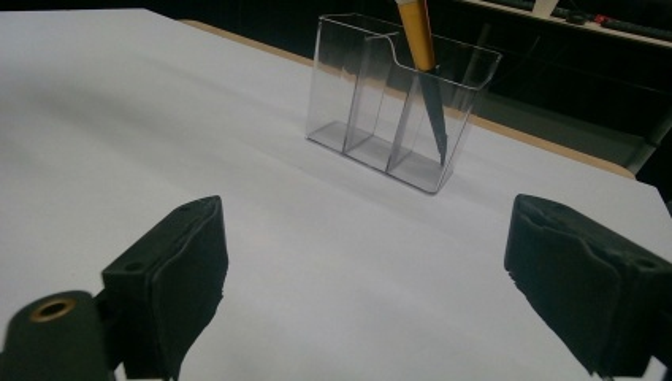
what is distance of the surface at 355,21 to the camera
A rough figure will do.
0.29 m
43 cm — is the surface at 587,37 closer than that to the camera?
nope
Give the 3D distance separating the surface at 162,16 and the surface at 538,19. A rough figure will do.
1.12 m
